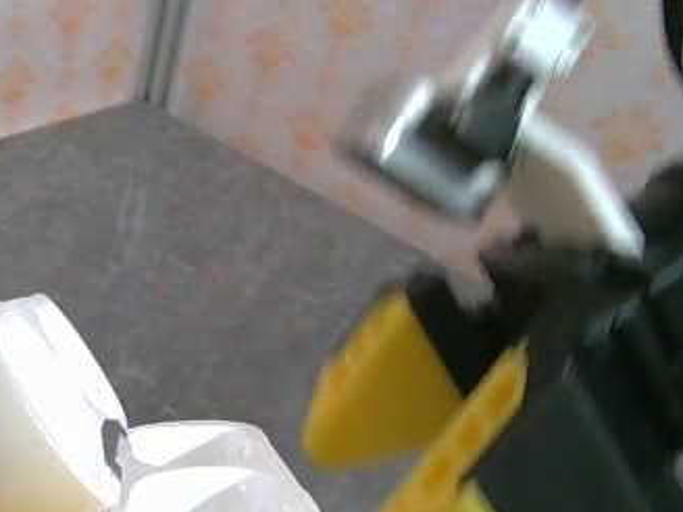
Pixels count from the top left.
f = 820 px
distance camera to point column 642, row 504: 200mm
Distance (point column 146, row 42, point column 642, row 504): 825mm
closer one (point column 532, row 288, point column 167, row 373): point column 532, row 288
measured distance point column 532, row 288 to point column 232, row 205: 558mm
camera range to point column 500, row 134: 221mm
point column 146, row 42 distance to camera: 914mm
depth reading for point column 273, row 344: 611mm
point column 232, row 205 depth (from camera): 770mm
